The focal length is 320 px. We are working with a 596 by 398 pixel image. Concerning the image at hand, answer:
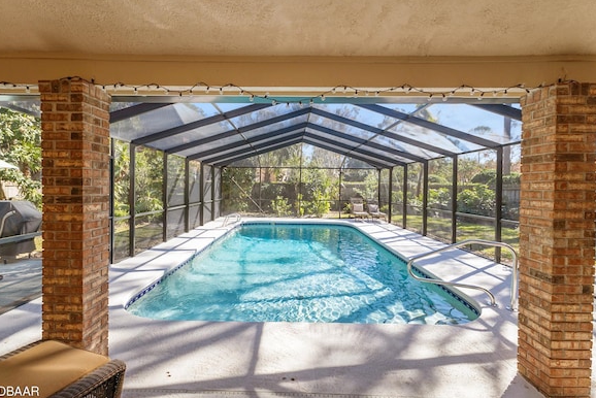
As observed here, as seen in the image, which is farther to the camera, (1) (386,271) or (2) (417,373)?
(1) (386,271)

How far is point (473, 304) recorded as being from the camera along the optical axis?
14.3ft

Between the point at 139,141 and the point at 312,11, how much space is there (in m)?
5.25

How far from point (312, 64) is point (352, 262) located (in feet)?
18.9

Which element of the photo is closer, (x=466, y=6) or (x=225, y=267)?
(x=466, y=6)

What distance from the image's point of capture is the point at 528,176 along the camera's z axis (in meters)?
2.54

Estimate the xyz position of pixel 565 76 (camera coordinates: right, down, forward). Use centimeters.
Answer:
(191, -88, 232)

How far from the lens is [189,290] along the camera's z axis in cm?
536

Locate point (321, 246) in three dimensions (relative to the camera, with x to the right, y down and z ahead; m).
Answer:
(0.65, 1.36, 9.04)

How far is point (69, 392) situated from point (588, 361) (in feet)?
10.9

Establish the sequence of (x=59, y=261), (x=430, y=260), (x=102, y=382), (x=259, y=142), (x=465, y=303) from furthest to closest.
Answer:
(x=259, y=142) → (x=430, y=260) → (x=465, y=303) → (x=59, y=261) → (x=102, y=382)

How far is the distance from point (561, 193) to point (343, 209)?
38.2ft

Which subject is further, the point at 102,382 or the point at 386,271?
the point at 386,271

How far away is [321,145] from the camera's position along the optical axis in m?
12.1

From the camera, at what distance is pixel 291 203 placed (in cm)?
1404

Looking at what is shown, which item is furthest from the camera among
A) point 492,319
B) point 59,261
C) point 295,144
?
point 295,144

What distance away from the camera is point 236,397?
2.31 meters

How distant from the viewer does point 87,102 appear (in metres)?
2.31

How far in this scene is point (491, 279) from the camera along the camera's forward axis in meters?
5.22

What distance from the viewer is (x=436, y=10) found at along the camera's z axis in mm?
1755

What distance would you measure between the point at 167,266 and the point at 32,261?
1920 millimetres

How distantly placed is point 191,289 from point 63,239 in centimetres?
339

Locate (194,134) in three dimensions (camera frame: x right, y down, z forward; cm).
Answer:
(-223, -139, 667)
